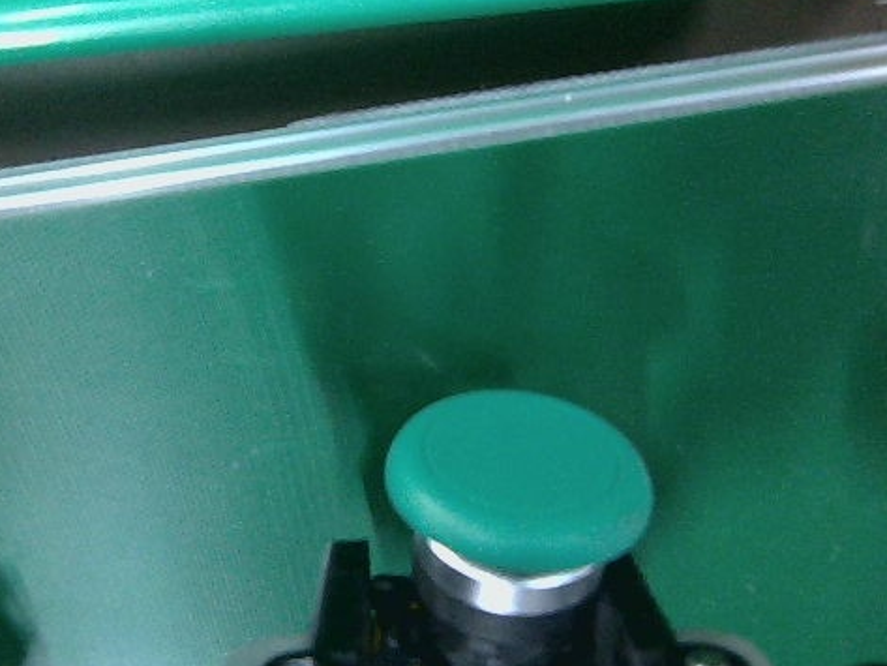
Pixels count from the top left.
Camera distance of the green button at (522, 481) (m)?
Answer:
0.134 meters from the camera.
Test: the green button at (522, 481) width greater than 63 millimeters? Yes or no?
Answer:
No.
